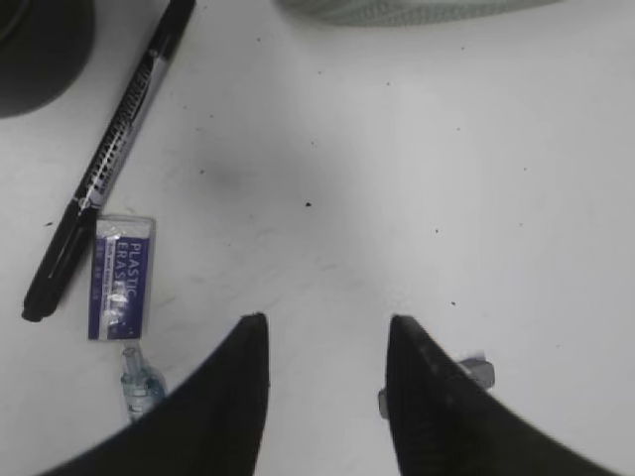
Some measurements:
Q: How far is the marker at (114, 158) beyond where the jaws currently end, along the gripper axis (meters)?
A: I'd say 0.088 m.
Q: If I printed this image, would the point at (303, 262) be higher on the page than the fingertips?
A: Yes.
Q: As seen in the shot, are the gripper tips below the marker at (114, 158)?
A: Yes.
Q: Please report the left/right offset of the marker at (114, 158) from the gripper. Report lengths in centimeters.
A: For the marker at (114, 158): 8.3 cm to the left.
